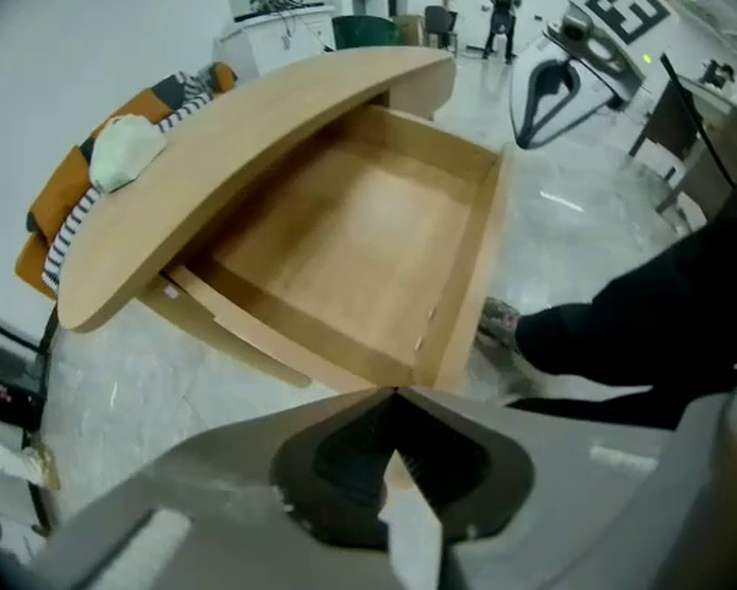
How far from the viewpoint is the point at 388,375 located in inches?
7.74

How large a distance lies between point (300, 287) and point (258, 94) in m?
0.351

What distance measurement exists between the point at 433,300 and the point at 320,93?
0.975ft

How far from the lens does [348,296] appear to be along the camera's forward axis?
22.3 centimetres

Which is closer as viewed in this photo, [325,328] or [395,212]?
[325,328]

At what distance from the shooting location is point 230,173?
14.3 centimetres

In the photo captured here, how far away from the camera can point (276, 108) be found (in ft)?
0.678

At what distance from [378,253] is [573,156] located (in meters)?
1.359

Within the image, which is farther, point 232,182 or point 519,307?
point 519,307

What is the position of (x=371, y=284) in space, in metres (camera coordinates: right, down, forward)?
(0.003, -0.010, 0.228)

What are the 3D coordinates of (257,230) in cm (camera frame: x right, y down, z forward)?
(-13.8, -7.8, 24.9)

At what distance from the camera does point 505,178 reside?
0.615 feet

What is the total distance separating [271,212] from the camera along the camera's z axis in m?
0.258

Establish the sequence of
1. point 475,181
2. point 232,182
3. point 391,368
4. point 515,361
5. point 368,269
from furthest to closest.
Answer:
point 515,361 → point 475,181 → point 368,269 → point 391,368 → point 232,182

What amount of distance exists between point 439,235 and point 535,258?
51.6 centimetres

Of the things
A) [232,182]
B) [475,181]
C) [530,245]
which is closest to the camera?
[232,182]

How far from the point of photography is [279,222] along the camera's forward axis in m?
0.253

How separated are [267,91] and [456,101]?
4.351 feet

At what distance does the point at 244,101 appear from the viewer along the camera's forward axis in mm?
262

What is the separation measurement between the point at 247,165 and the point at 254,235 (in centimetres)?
11.0

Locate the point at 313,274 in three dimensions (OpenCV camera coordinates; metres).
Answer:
(-0.059, -0.021, 0.231)

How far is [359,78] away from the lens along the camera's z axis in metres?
0.232

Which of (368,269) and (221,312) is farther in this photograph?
(368,269)
